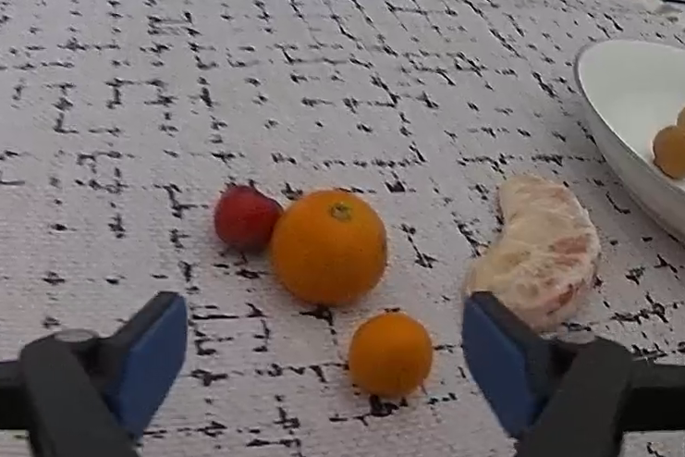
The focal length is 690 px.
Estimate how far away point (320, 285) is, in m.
0.212
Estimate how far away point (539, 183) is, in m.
0.282
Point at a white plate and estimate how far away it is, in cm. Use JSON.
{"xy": [636, 86], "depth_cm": 37.1}
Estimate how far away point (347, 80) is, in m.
0.345
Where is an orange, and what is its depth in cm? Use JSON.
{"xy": [327, 249], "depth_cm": 21.0}
